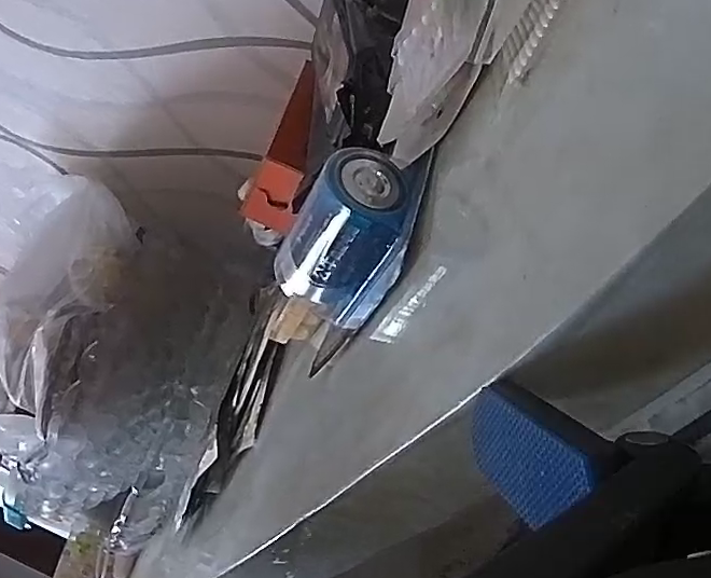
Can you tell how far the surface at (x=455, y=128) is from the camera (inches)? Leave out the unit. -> 11.0
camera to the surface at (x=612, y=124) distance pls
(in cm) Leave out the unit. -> 15.2
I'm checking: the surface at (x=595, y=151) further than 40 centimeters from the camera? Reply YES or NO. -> NO
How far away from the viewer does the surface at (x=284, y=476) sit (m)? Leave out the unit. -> 0.308
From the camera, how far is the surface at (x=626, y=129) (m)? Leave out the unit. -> 0.145
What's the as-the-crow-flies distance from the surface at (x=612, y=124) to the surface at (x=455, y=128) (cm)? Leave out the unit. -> 13.1
